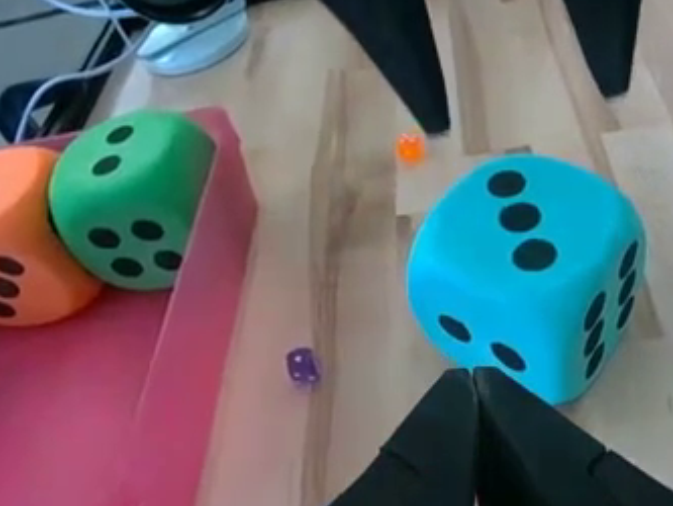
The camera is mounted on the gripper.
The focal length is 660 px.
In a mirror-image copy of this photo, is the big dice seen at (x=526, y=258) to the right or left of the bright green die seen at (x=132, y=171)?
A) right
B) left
B
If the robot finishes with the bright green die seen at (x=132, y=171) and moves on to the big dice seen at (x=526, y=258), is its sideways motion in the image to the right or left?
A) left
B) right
B
